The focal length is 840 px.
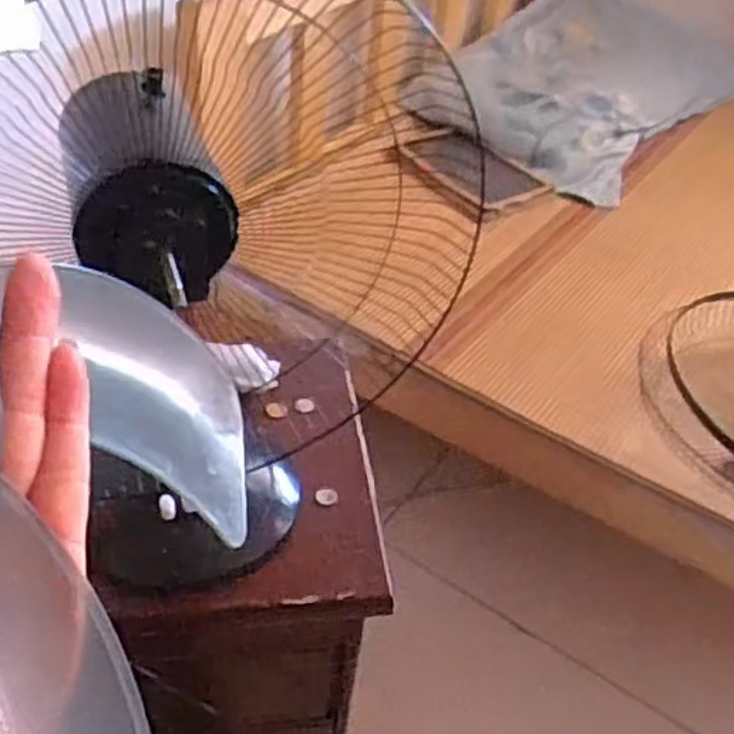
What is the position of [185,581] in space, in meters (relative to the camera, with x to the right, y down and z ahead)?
(-0.147, 0.174, 0.669)

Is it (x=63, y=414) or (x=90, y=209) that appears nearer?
(x=63, y=414)

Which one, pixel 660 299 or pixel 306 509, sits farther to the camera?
pixel 660 299

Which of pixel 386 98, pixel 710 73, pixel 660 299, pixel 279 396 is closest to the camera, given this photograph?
pixel 386 98

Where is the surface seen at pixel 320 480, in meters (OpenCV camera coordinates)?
(-0.042, 0.103, 0.758)

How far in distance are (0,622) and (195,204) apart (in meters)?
0.369

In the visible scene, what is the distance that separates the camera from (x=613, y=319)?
3.502 feet

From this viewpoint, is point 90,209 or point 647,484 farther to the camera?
point 647,484

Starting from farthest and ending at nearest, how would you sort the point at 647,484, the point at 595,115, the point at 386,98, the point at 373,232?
the point at 595,115
the point at 647,484
the point at 373,232
the point at 386,98

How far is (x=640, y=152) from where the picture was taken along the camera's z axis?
60.33 inches

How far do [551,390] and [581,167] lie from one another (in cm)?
49.2

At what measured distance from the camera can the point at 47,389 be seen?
237 millimetres

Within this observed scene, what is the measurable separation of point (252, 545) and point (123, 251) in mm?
263

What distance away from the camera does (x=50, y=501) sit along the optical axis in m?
0.235

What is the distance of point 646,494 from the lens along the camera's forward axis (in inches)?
39.03

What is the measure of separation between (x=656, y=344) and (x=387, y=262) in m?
0.505

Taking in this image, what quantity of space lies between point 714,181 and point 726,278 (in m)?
0.234

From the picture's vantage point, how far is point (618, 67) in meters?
1.680

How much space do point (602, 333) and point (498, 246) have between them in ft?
0.791

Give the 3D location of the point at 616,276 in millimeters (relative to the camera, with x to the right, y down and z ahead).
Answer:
(350, -126, 1206)

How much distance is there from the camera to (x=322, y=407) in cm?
83.3

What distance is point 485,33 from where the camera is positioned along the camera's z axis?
1691 mm

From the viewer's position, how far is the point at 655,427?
965 millimetres
